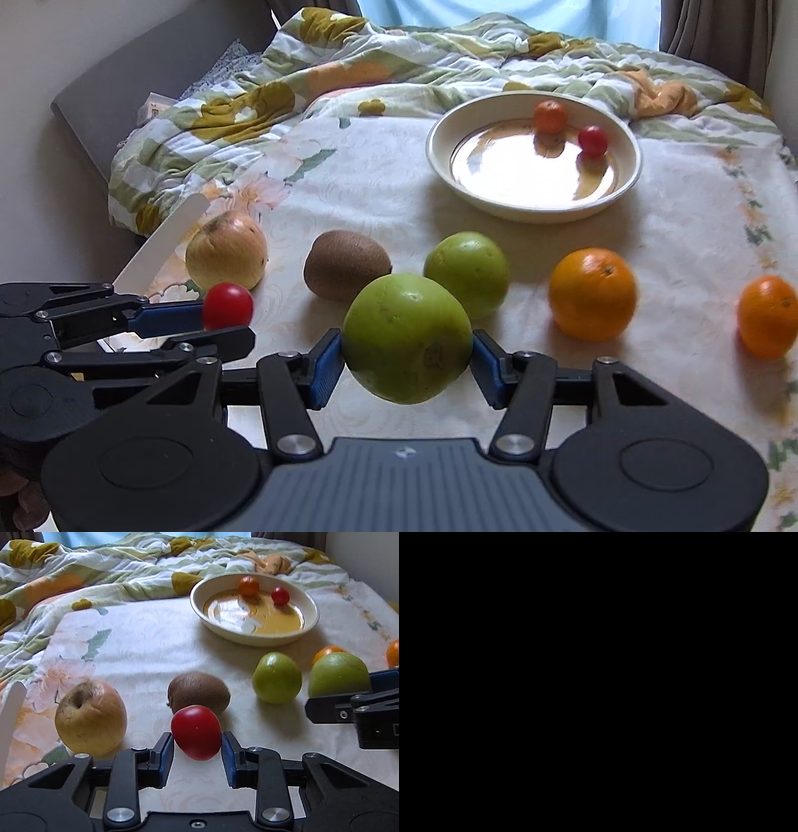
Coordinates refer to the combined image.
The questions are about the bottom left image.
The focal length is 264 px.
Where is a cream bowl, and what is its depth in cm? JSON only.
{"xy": [311, 612], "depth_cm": 37.0}
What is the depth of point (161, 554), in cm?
105.8
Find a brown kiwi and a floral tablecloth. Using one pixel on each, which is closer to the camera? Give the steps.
Brown kiwi: pixel (200, 693), depth ≈ 24.6 cm
Floral tablecloth: pixel (141, 648), depth ≈ 34.8 cm
Compare the depths: 24.6 < 34.8
Closer to the camera: brown kiwi
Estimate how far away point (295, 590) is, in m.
0.406
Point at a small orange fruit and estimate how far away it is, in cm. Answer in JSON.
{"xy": [249, 586], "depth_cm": 41.4}
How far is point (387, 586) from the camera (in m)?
0.858
